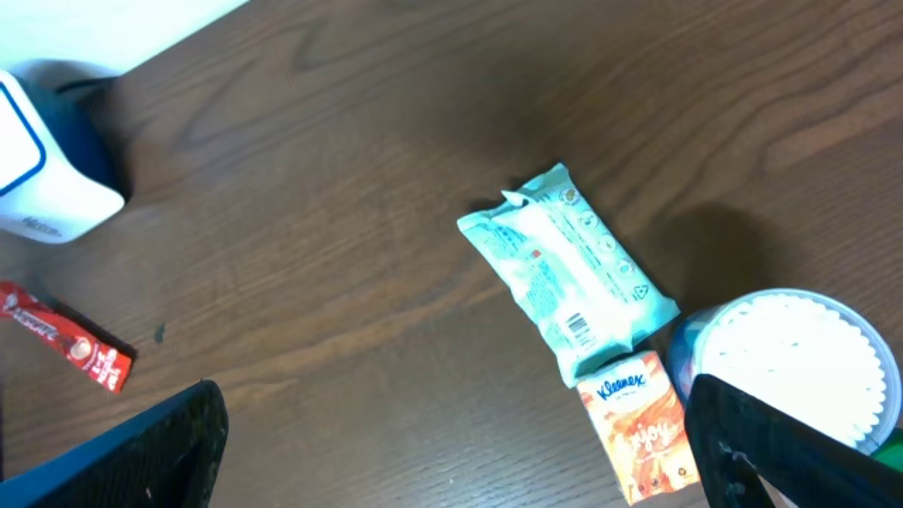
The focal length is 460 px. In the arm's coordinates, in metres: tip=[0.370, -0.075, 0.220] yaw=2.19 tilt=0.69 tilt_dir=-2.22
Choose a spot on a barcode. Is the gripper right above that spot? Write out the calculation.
Barcode: at (579, 326)
Going straight down, the gripper lands at: (528, 376)
Gap right in the picture ≈ 0.035 m
Gap up in the picture ≈ 0.032 m
Picture right, in the arm's axes = (cos(yaw), sin(yaw)) = (cos(2.19), sin(2.19)) = (-0.580, 0.814)
Picture up, in the arm's axes = (-sin(yaw), cos(yaw)) = (-0.814, -0.580)
Move = gap right × picture right + gap up × picture up = 0.035 × (-0.580, 0.814) + 0.032 × (-0.814, -0.580) = (-0.046, 0.010) m
Target = tip + move = (0.370, -0.075) + (-0.046, 0.010) = (0.324, -0.065) m
Distance to move = √((-0.046)² + 0.010²) = 0.047 m
Lined up (within 0.02 m)? 0.047 ≥ 0.02, so no
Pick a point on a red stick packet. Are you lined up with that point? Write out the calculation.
Red stick packet: at (95, 357)
Going straight down, the gripper lands at: (528, 376)
Gap right in the picture ≈ -0.371 m
Gap up in the picture ≈ 0.008 m
Picture right, in the arm's axes = (cos(yaw), sin(yaw)) = (cos(2.19), sin(2.19)) = (-0.580, 0.814)
Picture up, in the arm's axes = (-sin(yaw), cos(yaw)) = (-0.814, -0.580)
Move = gap right × picture right + gap up × picture up = -0.371 × (-0.580, 0.814) + 0.008 × (-0.814, -0.580) = (0.209, -0.307) m
Target = tip + move = (0.370, -0.075) + (0.209, -0.307) = (0.579, -0.382) m
Distance to move = √(0.209² + (-0.307)²) = 0.371 m
Lined up (within 0.02 m)? 0.371 ≥ 0.02, so no
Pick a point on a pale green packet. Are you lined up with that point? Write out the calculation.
Pale green packet: at (594, 304)
Going straight down, the gripper lands at: (528, 376)
Gap right in the picture ≈ 0.045 m
Gap up in the picture ≈ 0.046 m
Picture right, in the arm's axes = (cos(yaw), sin(yaw)) = (cos(2.19), sin(2.19)) = (-0.580, 0.814)
Picture up, in the arm's axes = (-sin(yaw), cos(yaw)) = (-0.814, -0.580)
Move = gap right × picture right + gap up × picture up = 0.045 × (-0.580, 0.814) + 0.046 × (-0.814, -0.580) = (-0.064, 0.010) m
Target = tip + move = (0.370, -0.075) + (-0.064, 0.010) = (0.306, -0.065) m
Distance to move = √((-0.064)² + 0.010²) = 0.065 m
Lined up (within 0.02 m)? 0.065 ≥ 0.02, so no
